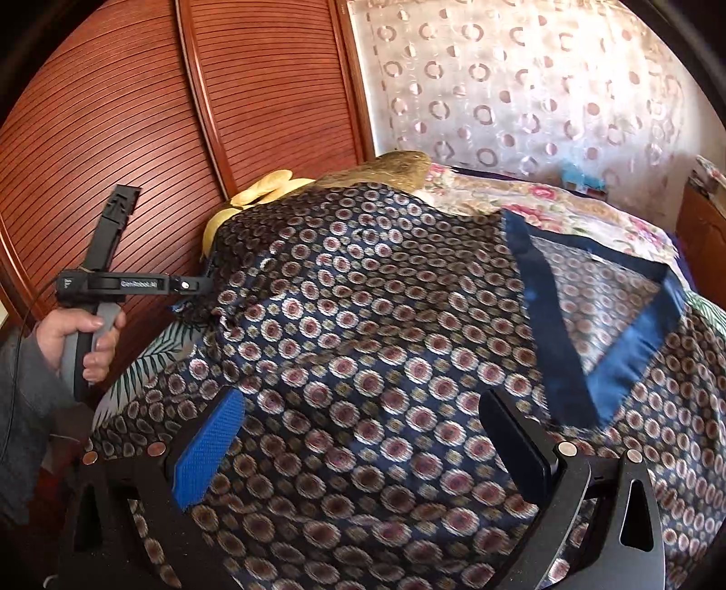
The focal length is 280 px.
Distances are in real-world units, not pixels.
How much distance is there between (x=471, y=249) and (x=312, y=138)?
2.959 feet

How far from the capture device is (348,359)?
182 millimetres

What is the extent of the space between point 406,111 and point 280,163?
1438 millimetres

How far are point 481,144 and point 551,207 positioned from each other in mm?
989

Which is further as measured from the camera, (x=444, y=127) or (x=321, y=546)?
(x=444, y=127)

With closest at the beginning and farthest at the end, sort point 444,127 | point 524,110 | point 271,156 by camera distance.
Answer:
point 271,156, point 524,110, point 444,127

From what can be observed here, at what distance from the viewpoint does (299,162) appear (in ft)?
2.942

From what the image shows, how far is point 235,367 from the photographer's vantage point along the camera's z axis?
19.6 cm

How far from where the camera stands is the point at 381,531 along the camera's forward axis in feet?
0.338

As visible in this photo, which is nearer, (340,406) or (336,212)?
(340,406)

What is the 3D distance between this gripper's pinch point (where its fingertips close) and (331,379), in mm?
49

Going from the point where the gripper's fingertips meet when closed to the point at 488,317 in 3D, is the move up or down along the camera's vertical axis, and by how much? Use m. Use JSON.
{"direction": "up", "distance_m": 0.032}

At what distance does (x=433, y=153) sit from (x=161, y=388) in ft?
7.116

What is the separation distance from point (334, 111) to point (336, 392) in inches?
45.35

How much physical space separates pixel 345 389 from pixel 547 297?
7.58 inches

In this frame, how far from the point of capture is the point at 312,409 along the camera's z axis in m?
0.164

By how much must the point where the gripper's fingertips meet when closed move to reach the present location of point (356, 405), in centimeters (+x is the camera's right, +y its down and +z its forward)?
(-0.4, 1.9, 3.4)

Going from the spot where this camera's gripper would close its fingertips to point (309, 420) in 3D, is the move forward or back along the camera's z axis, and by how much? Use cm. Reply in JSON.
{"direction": "forward", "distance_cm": 3.1}

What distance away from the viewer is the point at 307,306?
0.752 feet

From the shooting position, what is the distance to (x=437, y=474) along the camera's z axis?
130mm

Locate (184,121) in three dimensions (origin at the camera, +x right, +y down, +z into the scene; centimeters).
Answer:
(-45.7, -49.0, 50.5)

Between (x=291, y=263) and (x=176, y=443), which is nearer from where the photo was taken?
(x=176, y=443)

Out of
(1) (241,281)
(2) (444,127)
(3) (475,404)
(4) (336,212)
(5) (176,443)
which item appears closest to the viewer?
(5) (176,443)

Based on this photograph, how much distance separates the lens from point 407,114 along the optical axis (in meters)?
1.713

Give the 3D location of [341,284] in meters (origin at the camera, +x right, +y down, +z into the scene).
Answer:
(-0.018, -0.024, 0.249)

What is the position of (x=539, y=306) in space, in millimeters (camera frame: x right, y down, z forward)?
(150, -5, 209)

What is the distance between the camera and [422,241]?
294mm
